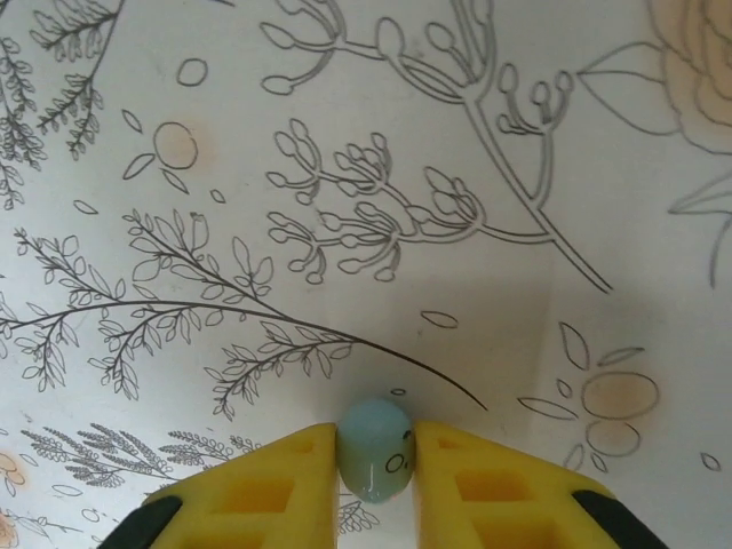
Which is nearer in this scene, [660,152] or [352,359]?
[660,152]

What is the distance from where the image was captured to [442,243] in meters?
0.078

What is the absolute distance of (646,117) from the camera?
2.49 inches

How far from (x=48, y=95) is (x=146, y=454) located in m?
0.092

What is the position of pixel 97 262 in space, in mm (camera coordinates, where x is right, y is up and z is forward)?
(-61, 3, 99)

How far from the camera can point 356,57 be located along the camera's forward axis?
6.9cm

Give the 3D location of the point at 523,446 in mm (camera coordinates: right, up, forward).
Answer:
(32, -35, 91)

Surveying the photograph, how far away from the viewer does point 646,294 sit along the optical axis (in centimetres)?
7.3

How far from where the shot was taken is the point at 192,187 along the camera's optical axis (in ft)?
0.280

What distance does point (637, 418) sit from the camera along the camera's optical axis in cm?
8.2

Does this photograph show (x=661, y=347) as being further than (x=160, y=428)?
No

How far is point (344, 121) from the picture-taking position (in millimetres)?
74

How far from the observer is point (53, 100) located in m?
0.085

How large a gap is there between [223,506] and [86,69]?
0.261 feet

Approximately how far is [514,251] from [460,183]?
0.015 metres

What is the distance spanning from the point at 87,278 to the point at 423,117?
8.4 cm

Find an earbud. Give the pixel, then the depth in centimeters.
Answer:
[375,444], 8.6 centimeters

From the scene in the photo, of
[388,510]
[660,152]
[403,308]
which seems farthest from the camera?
[388,510]
